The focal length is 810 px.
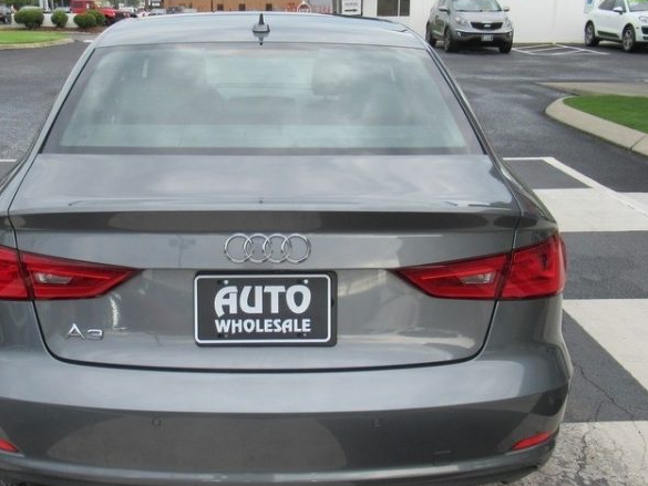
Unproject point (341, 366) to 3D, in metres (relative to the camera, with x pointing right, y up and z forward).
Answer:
(0.05, -0.33, 2.11)

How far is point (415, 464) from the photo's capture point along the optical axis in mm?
2138

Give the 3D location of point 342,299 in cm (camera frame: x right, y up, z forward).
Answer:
(5, -15, 213)

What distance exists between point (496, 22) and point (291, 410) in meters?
25.2

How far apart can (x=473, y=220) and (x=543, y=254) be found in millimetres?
258

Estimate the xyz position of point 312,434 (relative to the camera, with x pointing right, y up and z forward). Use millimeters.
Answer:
(-29, -490, 2049)

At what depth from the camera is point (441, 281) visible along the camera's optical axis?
2.18 metres

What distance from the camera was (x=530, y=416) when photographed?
2.23 metres

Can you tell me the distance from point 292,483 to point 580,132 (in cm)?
957

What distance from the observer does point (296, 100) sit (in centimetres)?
297

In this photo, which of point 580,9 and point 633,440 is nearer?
point 633,440

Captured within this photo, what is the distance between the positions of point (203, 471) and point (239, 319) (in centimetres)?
40

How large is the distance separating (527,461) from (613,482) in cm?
96

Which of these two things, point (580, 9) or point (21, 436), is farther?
point (580, 9)

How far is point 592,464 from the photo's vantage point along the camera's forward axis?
3.16m

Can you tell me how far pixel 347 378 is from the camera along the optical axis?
2.10 metres

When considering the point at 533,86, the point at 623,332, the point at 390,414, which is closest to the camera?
the point at 390,414

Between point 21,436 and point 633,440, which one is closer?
point 21,436

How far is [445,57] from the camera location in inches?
977

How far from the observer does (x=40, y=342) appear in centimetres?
212

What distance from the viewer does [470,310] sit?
2212mm

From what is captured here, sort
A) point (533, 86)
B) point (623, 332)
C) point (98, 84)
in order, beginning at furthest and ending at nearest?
1. point (533, 86)
2. point (623, 332)
3. point (98, 84)

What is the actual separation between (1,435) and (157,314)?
55 cm
